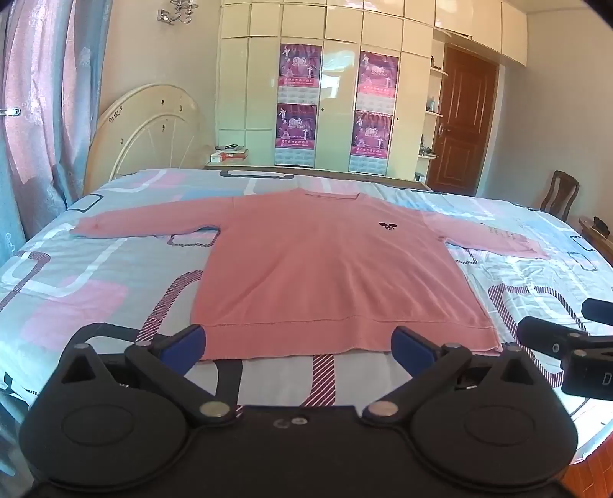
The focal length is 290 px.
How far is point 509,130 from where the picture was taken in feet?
7.933

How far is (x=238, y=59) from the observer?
2114mm

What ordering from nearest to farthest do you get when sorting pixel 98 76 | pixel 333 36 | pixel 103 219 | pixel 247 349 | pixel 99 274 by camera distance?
pixel 247 349
pixel 99 274
pixel 103 219
pixel 98 76
pixel 333 36

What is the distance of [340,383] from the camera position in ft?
0.972

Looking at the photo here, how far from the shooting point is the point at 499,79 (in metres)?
2.308

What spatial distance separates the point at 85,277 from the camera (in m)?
0.404

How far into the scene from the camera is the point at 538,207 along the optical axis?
2.089m

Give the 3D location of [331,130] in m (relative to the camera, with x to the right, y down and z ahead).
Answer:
(0.284, -1.247, 2.513)

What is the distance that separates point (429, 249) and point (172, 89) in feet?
5.604

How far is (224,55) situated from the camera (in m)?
2.073

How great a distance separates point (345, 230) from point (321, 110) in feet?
7.433

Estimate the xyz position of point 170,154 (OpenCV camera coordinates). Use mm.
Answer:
(-821, -660, 1559)

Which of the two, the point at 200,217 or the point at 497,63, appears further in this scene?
the point at 497,63

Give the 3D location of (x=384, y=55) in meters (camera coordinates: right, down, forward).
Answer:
(0.773, -1.916, 2.072)

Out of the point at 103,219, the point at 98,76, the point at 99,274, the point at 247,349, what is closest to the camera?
the point at 247,349

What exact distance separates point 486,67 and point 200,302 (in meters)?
3.869

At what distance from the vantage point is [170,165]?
5.188 feet

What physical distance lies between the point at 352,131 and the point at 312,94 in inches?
20.85

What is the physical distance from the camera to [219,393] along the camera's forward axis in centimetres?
27.4

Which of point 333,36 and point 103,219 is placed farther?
point 333,36

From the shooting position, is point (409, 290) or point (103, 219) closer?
point (409, 290)

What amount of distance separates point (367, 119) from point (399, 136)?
14.42 inches

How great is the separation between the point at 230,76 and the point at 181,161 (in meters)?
1.159
